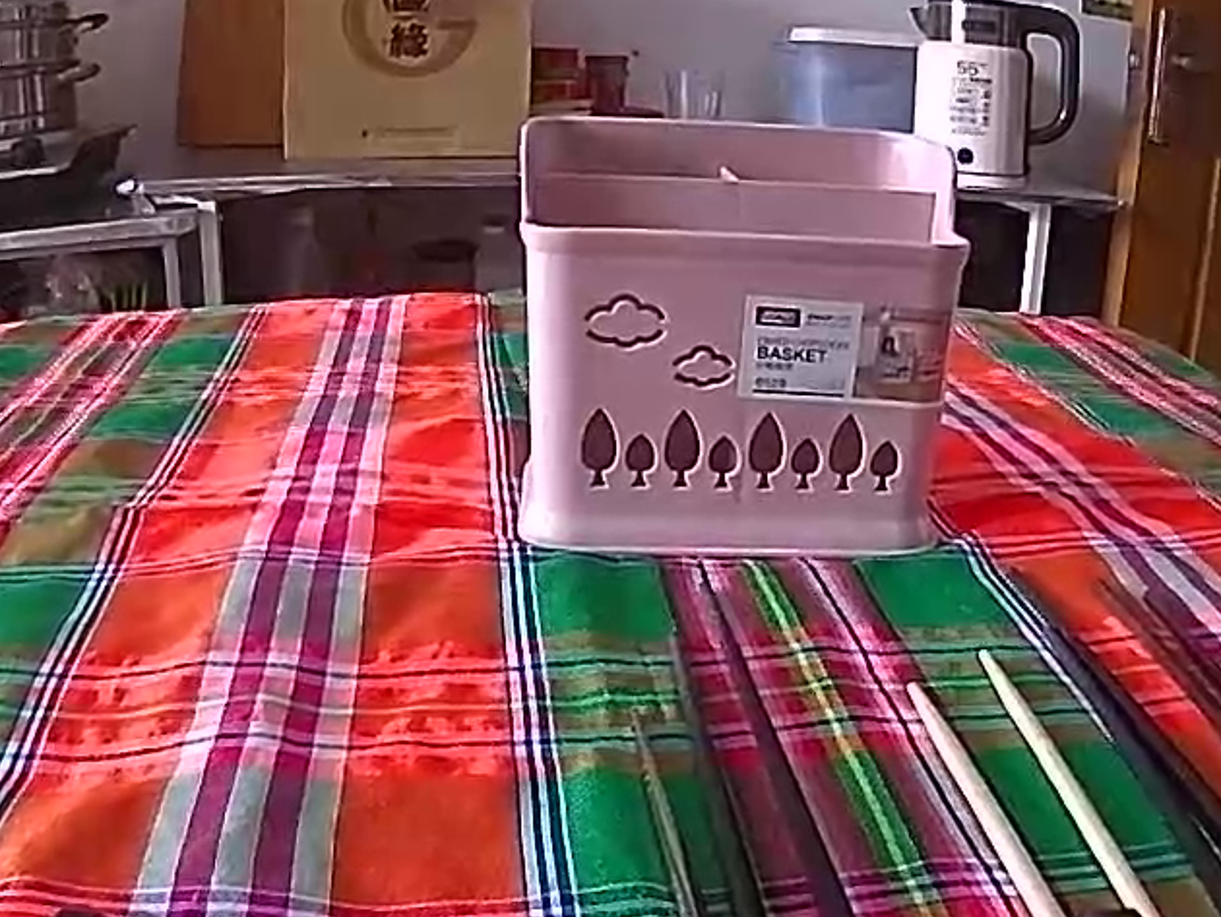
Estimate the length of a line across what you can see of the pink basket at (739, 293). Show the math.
Physical span ≈ 13.9 cm
Opposite edges: (527, 332), (946, 342)
Span in the image = √((946 - 527)² + (342 - 332)²) = 419 px
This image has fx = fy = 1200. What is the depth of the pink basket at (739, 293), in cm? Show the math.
Depth = focal length · physical span / span in the image = 1200 · 13.9 / 419 = 39.8 cm
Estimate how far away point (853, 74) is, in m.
1.495
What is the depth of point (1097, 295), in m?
1.489
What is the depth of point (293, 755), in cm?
29.1
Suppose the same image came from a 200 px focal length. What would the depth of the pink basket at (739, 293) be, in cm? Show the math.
Depth = focal length · physical span / span in the image = 200 · 13.9 / 419 = 6.6 cm
